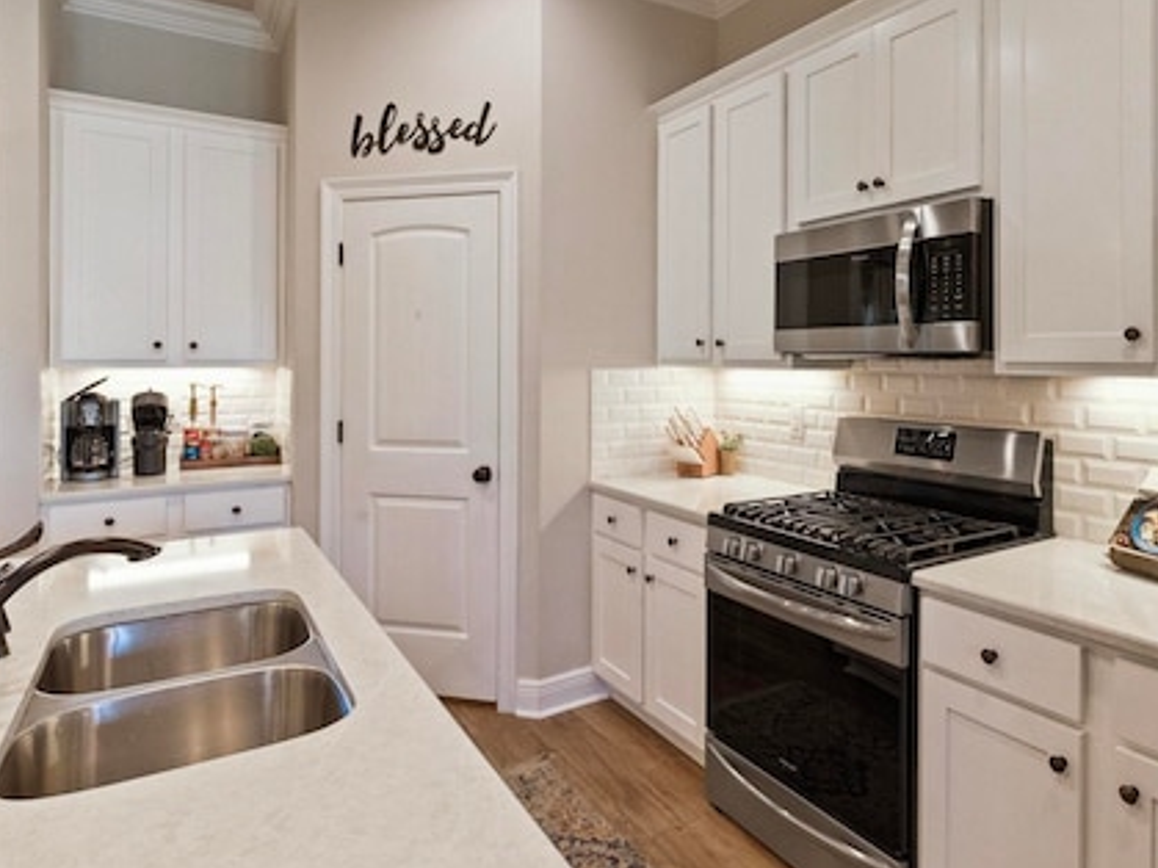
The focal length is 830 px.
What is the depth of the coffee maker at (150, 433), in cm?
354.7
